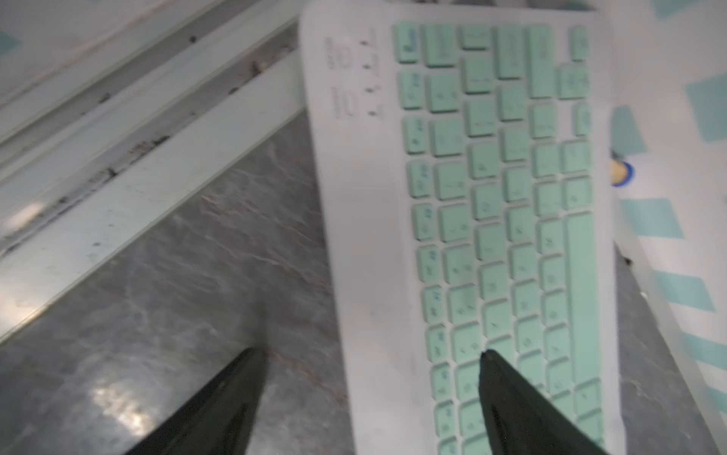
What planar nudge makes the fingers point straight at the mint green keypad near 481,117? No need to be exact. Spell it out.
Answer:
Right: five centimetres / up: eight centimetres.
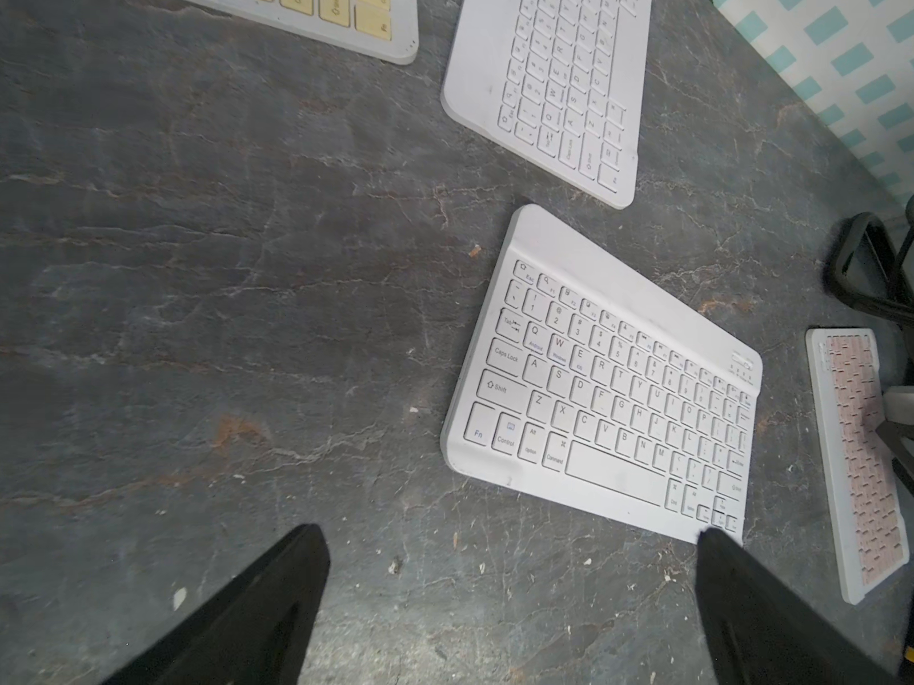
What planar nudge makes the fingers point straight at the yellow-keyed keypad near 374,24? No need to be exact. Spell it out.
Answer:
Left: seven centimetres / up: thirteen centimetres.
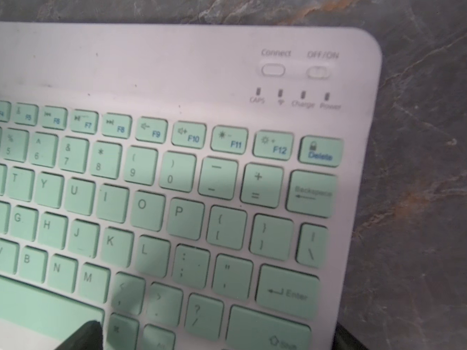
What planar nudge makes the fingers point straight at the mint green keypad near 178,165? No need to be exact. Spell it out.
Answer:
Left: one centimetre / up: six centimetres.
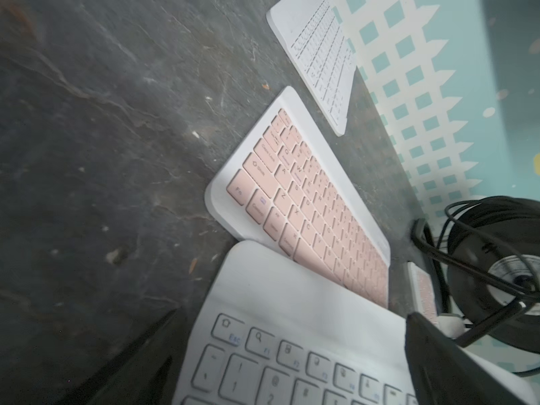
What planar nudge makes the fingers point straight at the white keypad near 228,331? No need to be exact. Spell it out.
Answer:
Left: three centimetres / down: two centimetres.
